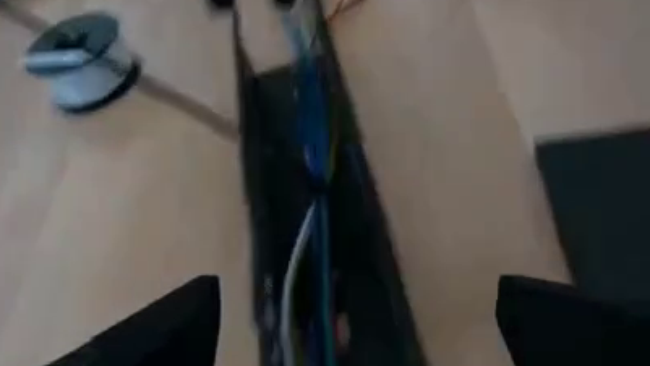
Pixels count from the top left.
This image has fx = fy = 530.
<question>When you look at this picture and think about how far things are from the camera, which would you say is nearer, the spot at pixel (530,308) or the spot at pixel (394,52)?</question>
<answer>Going with the spot at pixel (530,308).</answer>
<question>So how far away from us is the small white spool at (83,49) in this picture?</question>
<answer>Roughly 0.334 metres from the viewpoint.</answer>
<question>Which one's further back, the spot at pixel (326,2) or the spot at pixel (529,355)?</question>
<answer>It would be the spot at pixel (326,2).</answer>
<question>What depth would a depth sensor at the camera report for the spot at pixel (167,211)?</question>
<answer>Roughly 0.271 metres.</answer>
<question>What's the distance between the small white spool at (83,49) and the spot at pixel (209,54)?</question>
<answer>They're about 0.079 metres apart.</answer>
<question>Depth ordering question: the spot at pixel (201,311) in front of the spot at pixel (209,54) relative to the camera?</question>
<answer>yes</answer>
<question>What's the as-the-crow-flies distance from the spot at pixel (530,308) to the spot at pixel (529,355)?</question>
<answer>approx 0.009 metres</answer>
